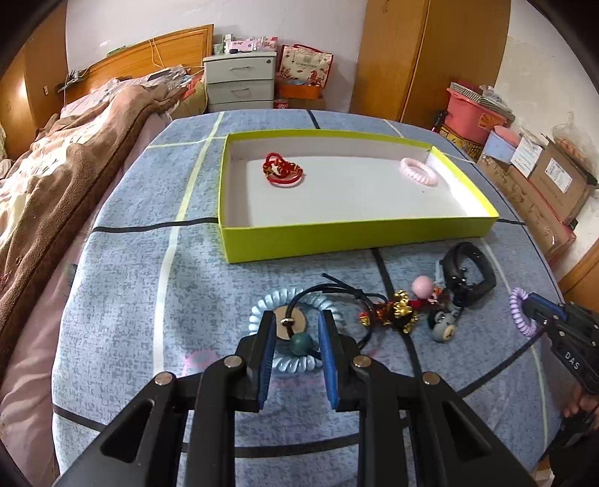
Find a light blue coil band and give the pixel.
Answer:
(261, 305)

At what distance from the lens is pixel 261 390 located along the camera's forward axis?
0.217ft

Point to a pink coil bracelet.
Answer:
(419,171)

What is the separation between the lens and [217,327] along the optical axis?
0.422 ft

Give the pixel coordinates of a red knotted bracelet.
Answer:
(282, 171)

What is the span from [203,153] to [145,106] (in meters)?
0.58

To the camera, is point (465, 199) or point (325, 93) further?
point (325, 93)

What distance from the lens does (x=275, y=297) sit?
13.8 centimetres

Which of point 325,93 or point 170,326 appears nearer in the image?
point 170,326

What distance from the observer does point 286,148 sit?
0.24 metres

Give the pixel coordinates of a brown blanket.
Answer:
(55,180)

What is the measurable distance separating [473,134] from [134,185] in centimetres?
125.7

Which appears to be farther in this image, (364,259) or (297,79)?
(297,79)

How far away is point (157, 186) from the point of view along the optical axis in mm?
201

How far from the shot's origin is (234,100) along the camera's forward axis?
1.06 meters

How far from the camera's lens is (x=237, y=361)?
0.07 metres

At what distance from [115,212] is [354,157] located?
276 millimetres

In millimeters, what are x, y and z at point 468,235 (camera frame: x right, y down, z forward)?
(179, -23, 190)

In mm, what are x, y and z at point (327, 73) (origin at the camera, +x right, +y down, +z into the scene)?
(217, -1261, 1186)

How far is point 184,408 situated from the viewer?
2.29 inches

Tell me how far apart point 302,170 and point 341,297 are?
135 mm

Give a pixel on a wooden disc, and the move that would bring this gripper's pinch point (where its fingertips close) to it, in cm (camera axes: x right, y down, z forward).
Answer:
[296,322], offset (0.1, 0.3, 0.1)

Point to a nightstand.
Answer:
[241, 80]
